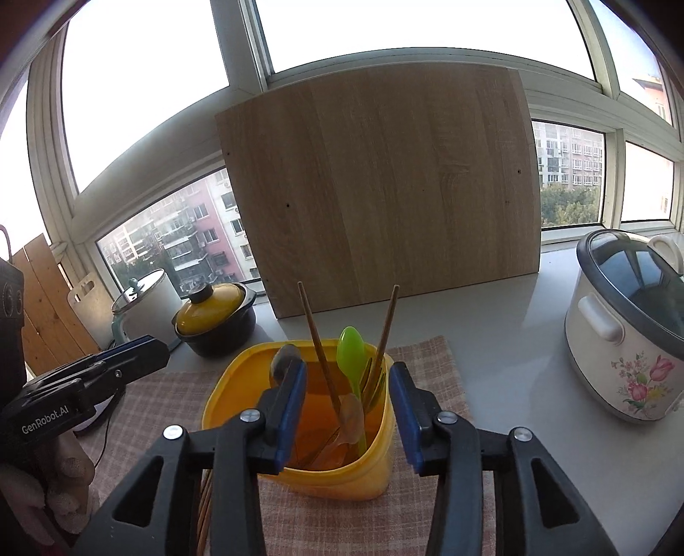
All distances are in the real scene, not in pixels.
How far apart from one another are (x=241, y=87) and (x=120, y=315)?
0.50 meters

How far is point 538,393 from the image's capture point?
0.25 meters

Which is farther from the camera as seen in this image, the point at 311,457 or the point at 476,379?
the point at 476,379

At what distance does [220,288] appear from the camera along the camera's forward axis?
46.1 cm

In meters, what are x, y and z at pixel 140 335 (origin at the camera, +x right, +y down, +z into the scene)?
(-0.435, 0.081, 0.430)

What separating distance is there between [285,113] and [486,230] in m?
0.39

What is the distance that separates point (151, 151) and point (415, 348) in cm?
63.4

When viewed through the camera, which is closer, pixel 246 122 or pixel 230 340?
pixel 246 122

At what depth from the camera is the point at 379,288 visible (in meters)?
0.47

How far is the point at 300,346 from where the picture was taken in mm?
223

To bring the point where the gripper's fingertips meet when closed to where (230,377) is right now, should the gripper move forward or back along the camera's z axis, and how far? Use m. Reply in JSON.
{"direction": "forward", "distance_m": 0.079}

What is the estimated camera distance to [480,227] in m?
0.41

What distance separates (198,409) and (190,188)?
470 millimetres

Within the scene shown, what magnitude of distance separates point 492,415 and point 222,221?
24.88 inches

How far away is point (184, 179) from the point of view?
437mm

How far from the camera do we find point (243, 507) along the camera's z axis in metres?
0.04

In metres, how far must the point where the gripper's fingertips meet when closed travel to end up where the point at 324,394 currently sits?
0.14

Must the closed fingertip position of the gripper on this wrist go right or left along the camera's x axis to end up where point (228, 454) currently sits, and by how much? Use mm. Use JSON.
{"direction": "left", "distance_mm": 33}

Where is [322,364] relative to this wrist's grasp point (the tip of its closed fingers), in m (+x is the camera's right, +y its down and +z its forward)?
(-0.019, 0.019, 0.081)

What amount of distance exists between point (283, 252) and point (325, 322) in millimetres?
146

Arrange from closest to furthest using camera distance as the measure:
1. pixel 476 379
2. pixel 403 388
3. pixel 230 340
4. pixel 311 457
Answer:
pixel 403 388
pixel 311 457
pixel 476 379
pixel 230 340

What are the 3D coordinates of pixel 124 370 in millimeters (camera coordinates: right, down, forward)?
(-125, 42, 105)

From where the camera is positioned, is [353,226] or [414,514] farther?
[353,226]

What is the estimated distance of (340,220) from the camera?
417mm

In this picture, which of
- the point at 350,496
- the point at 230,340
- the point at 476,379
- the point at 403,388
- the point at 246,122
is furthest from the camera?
the point at 230,340

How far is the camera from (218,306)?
422 millimetres

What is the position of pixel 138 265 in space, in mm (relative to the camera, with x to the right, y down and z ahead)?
(-615, -95, 600)
